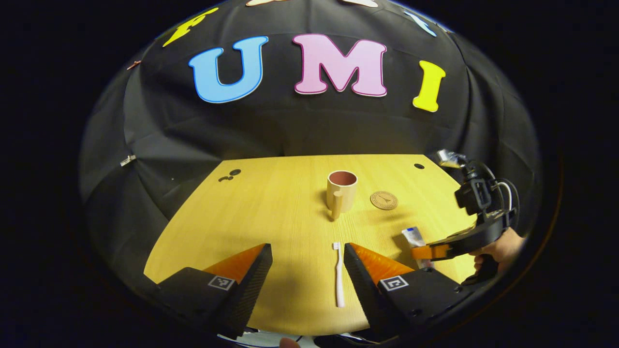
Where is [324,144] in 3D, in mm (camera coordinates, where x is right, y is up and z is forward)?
(69, 162, 653)

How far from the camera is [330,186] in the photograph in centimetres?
37.6

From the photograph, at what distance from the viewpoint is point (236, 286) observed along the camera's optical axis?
0.209ft

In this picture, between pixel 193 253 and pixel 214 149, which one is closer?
pixel 193 253

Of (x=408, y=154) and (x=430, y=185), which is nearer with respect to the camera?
(x=430, y=185)

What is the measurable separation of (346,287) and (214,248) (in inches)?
12.34

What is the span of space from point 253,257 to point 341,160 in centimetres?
60.4

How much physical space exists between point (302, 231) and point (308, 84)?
1.789 ft

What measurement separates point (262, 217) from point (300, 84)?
519mm

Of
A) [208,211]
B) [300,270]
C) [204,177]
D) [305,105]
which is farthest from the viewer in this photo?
[204,177]

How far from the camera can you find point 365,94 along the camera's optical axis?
1.643 feet

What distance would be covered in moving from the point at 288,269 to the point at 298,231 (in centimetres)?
11.2

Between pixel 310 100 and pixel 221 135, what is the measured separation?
1.346 feet

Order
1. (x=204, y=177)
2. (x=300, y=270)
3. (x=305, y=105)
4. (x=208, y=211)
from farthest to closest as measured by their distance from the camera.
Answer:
(x=204, y=177), (x=305, y=105), (x=208, y=211), (x=300, y=270)

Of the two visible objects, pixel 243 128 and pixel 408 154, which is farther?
pixel 408 154

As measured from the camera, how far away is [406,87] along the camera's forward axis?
463mm

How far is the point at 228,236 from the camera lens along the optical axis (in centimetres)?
32.7

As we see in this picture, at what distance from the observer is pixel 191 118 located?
476mm

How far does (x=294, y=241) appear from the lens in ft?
1.062

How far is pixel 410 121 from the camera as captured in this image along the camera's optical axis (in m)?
0.579

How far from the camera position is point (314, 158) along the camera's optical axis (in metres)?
0.689

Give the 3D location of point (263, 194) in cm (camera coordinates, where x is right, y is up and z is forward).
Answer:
(-14.3, -6.3, 47.5)

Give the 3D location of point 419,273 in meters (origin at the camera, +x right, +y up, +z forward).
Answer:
(0.071, -0.070, 0.060)
